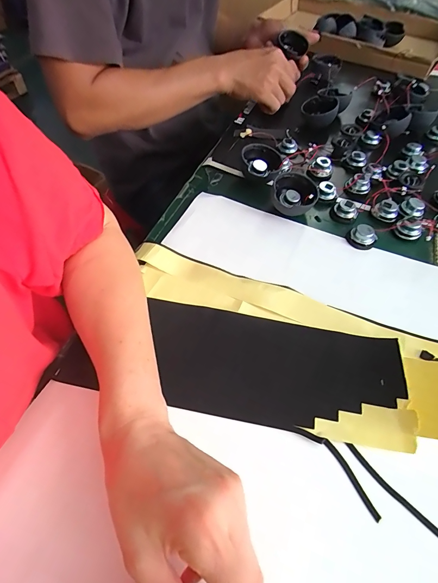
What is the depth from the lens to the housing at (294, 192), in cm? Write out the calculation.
Edge pixels: (270, 194), (318, 194)
Real size across the line of sight ≈ 6.5 cm
Size in pixels = 318 − 270 = 48 px
Focal length ≈ 320 px
Distance from the camera = focal length × real size ÷ size in pixels = 320 × 6.5 ÷ 48 = 43.3 cm
